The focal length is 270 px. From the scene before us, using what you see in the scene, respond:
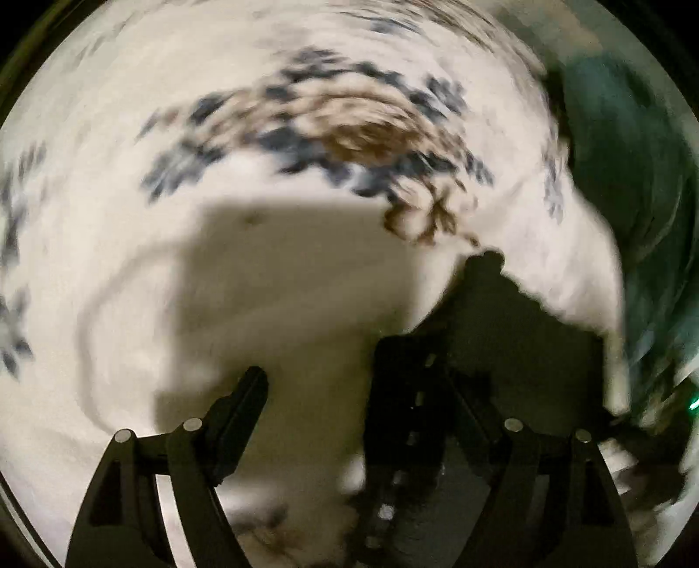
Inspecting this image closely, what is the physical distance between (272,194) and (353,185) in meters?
0.044

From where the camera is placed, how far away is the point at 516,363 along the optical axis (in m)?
0.152

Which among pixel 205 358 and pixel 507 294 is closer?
pixel 205 358

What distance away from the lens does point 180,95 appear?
10.2 centimetres

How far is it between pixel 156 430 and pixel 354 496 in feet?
0.327

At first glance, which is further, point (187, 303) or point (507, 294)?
point (507, 294)

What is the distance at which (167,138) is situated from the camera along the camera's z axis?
9.9cm

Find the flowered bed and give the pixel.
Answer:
(109, 219)

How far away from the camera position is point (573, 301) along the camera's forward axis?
21.4 centimetres

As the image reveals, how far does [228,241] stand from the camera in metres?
0.108

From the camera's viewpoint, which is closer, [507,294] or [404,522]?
[404,522]

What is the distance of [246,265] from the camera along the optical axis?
0.362 ft

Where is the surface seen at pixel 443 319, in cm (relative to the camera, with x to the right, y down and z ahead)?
(4.7, 1.3, 13.9)

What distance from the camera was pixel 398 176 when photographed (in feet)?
0.495

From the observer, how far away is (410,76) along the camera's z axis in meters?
0.178

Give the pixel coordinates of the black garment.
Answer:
(503, 350)

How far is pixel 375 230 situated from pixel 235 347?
0.090 meters

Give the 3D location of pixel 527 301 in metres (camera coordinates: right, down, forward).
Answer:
(0.128, 0.005, 0.170)

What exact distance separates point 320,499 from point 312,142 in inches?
7.39
